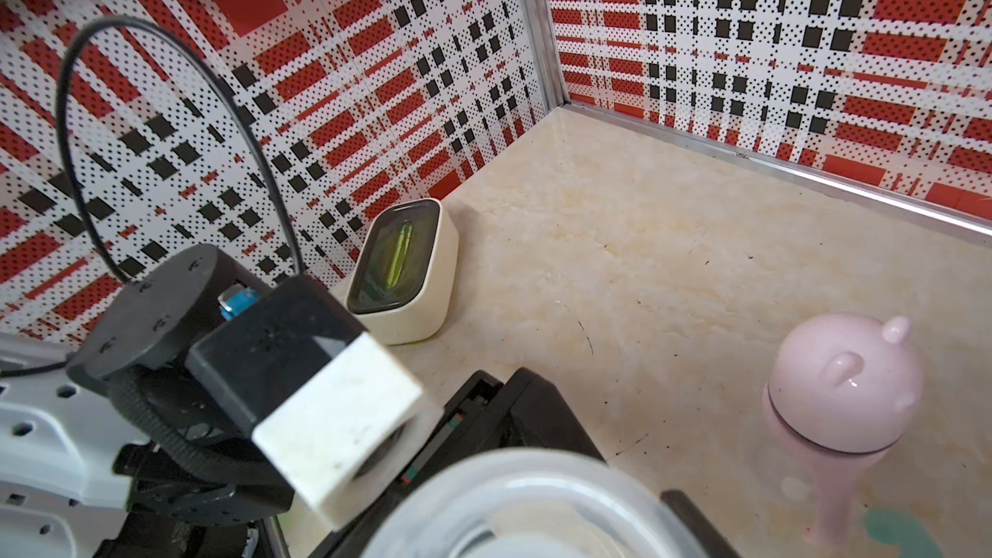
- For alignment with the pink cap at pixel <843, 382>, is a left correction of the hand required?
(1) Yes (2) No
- 2
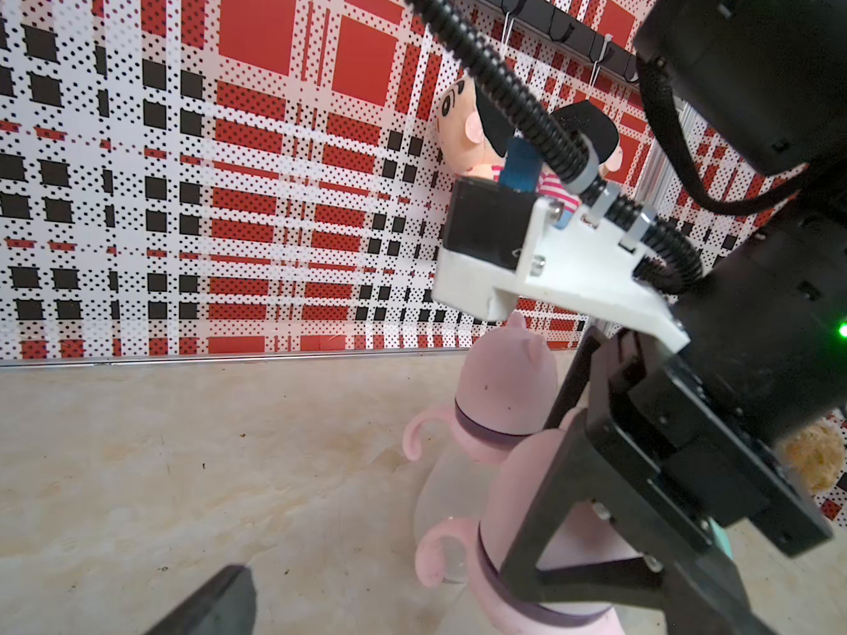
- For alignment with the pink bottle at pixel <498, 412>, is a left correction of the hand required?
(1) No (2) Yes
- 1
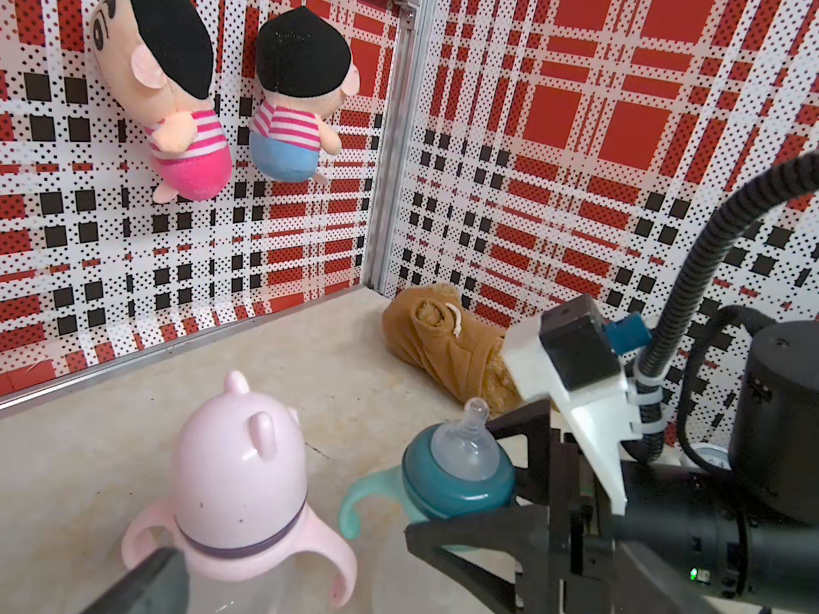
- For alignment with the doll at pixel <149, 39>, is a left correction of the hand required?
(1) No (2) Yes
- 2
